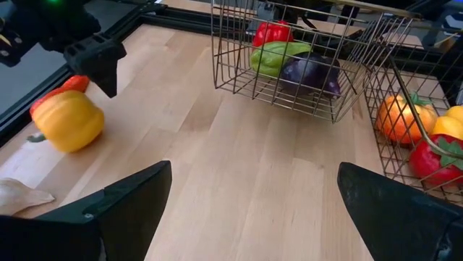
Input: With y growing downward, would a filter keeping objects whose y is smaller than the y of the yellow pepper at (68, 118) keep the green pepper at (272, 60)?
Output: yes
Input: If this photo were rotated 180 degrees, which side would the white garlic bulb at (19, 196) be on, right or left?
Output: right
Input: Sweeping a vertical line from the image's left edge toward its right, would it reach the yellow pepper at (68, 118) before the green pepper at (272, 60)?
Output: yes
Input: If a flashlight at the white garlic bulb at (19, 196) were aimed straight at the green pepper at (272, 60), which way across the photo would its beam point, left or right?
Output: right
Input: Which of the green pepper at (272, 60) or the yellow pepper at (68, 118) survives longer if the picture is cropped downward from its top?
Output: the yellow pepper
